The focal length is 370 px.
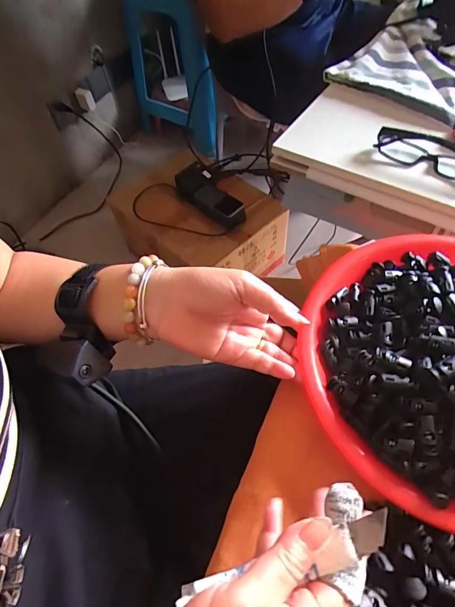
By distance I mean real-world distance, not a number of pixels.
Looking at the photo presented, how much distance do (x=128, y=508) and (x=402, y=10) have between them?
0.916 metres

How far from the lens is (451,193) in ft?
1.376

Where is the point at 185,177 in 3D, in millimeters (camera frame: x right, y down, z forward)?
(-104, -314, 911)

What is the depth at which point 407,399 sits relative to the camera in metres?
0.272

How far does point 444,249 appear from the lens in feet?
1.212

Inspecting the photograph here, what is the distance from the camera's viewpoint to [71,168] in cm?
115.9

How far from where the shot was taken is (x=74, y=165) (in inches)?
45.73

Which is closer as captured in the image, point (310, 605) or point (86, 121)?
point (310, 605)

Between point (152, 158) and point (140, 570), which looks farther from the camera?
point (152, 158)

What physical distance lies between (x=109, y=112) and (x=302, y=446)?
1312 mm

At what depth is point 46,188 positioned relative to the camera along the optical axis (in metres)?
1.148

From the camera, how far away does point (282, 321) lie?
28.2 centimetres

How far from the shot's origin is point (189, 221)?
2.900ft

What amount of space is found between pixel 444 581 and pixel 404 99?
21.43 inches

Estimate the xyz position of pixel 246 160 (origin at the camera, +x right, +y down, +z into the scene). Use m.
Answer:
(0.050, -0.373, 0.954)

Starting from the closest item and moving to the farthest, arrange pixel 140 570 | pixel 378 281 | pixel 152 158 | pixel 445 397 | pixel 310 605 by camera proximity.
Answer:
pixel 310 605 → pixel 445 397 → pixel 140 570 → pixel 378 281 → pixel 152 158

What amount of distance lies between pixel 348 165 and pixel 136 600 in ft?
1.611

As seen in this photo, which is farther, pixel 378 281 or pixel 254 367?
pixel 378 281

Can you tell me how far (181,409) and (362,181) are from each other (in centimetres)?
33.6

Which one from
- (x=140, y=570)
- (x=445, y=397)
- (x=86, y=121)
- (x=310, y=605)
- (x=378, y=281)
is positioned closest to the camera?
(x=310, y=605)

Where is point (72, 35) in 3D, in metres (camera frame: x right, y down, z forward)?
(-0.434, -0.751, 1.026)

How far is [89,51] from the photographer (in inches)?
43.30

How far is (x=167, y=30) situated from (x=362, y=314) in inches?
44.78
